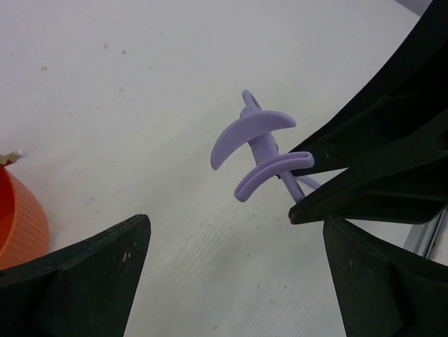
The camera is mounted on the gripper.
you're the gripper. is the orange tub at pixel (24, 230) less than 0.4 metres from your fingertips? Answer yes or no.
yes
